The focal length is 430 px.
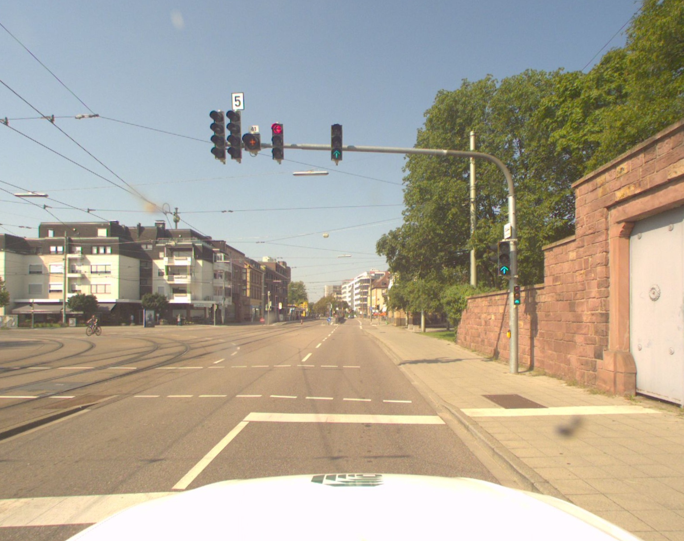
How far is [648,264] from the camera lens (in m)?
6.94

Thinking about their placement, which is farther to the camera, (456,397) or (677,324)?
(456,397)

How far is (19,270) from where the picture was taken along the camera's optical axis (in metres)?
61.6

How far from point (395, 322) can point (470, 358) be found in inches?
1670

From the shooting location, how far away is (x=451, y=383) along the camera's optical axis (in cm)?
937

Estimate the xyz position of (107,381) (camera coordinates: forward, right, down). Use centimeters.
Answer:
(1018, -564, 267)

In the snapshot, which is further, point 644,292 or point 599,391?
point 599,391

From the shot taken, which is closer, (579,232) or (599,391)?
(599,391)

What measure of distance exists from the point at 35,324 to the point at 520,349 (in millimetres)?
70439

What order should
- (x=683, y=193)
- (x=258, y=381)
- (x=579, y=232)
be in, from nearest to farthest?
(x=683, y=193), (x=579, y=232), (x=258, y=381)

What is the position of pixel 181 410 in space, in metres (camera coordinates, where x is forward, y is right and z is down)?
(6.88, -2.63, 2.26)

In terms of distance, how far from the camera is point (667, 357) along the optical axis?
6399 mm

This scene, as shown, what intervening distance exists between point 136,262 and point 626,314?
230 feet

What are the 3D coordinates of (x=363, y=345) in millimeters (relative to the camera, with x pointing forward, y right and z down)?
(21671, 1058, 3832)

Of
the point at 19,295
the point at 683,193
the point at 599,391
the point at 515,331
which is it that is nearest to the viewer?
the point at 683,193

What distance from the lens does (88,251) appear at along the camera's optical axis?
6202cm

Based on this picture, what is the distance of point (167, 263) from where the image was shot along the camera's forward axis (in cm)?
6591

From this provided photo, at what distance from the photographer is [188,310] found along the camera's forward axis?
66989 mm

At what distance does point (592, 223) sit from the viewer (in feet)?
26.6

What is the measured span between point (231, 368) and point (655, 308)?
1005cm

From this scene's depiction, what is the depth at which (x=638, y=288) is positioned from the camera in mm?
7173

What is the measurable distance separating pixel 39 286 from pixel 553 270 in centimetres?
7092

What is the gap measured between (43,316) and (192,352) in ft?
184
